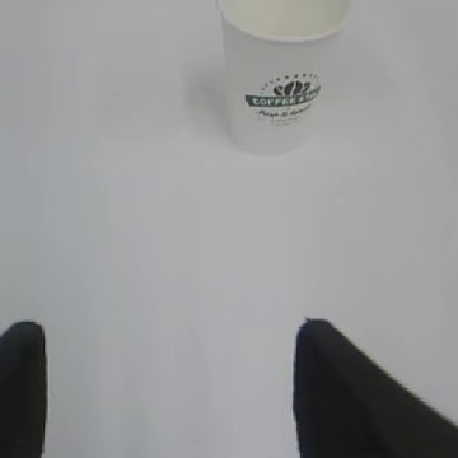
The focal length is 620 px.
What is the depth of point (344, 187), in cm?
45.9
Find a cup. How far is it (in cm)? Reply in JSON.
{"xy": [284, 10], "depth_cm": 45.4}
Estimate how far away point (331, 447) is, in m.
0.097
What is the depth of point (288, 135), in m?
0.466
